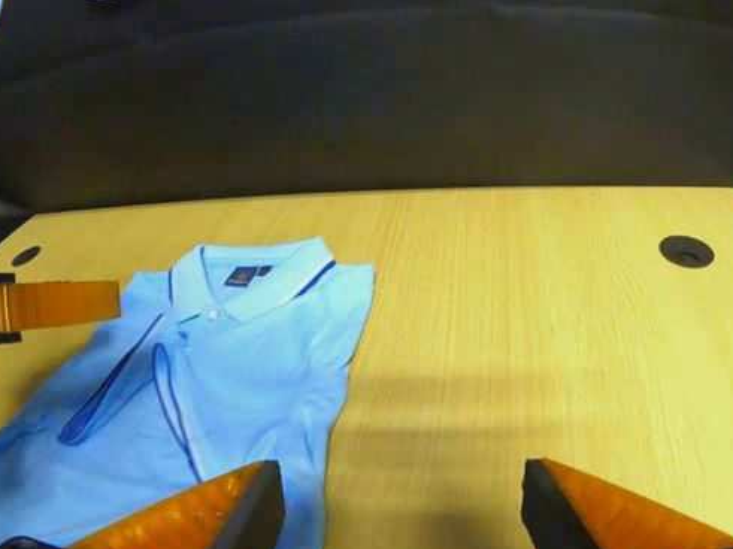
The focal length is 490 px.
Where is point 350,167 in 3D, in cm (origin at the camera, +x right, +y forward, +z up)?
(-2.0, 53.3, 13.8)

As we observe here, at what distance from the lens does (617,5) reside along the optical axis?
30.4cm

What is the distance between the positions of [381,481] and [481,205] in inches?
14.02

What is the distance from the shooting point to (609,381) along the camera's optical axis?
285mm

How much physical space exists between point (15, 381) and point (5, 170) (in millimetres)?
456

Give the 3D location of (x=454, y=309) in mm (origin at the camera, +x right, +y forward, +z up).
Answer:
(70, 376, -32)

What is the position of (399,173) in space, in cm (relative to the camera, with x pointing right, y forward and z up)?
(3.7, 53.1, 13.0)

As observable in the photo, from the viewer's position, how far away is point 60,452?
0.29m

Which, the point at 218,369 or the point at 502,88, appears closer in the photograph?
the point at 218,369

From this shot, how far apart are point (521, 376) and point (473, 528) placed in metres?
0.12

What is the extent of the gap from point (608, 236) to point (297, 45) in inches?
14.24

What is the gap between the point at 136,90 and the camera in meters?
0.45

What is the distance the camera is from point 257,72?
424 millimetres

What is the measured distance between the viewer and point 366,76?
0.42m

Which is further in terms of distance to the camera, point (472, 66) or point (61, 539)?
point (472, 66)

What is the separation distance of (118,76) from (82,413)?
1.278 ft

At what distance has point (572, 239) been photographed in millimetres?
428

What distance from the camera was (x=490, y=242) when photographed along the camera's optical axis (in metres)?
0.45

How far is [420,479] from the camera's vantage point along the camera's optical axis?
10.01 inches

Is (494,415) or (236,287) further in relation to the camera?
(236,287)

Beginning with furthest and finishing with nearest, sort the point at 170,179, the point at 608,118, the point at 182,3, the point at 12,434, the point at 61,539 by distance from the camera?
the point at 170,179 > the point at 608,118 > the point at 182,3 > the point at 12,434 > the point at 61,539

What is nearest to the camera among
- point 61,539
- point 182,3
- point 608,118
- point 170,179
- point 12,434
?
point 61,539

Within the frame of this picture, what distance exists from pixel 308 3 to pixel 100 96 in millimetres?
284
